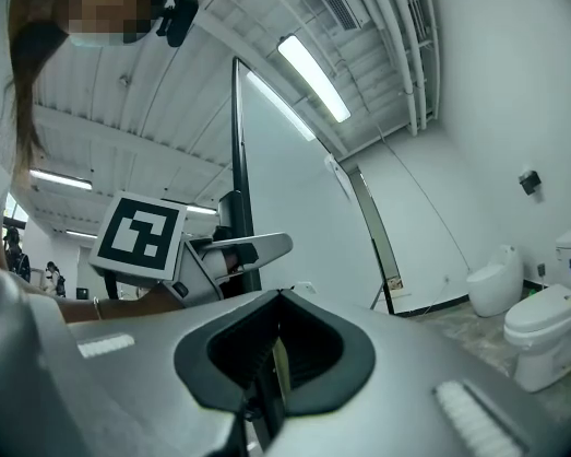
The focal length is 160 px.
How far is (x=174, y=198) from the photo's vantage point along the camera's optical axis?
9.360 feet

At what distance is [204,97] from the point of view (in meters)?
1.257

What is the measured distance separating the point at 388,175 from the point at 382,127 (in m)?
0.744

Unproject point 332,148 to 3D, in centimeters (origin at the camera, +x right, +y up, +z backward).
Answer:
(77.3, 129.6, -243.9)

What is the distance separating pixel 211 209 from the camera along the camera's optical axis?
119.78 inches

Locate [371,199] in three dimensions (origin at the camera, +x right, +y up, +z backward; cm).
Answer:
(130.9, 41.9, -231.0)

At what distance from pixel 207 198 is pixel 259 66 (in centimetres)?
267.8

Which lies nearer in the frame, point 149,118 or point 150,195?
point 149,118

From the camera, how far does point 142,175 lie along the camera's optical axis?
6.634 ft

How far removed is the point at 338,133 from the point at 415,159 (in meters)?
1.172

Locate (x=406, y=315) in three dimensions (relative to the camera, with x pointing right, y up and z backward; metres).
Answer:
(1.601, -1.192, -1.817)

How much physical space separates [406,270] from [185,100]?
3.282 m

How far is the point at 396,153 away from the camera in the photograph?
2.026 metres

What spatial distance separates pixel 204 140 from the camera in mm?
1797

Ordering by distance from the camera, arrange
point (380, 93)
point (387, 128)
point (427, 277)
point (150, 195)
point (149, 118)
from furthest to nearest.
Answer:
1. point (150, 195)
2. point (387, 128)
3. point (427, 277)
4. point (380, 93)
5. point (149, 118)

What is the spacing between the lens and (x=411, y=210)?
6.256 ft

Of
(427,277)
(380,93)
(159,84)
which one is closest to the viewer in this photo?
(159,84)

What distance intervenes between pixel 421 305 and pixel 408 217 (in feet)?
3.873

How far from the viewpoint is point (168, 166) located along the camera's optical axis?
203.1 centimetres

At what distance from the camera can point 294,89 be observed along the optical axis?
124.4 cm

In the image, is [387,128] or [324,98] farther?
[387,128]

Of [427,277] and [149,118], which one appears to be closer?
[149,118]

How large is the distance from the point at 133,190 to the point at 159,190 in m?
0.505
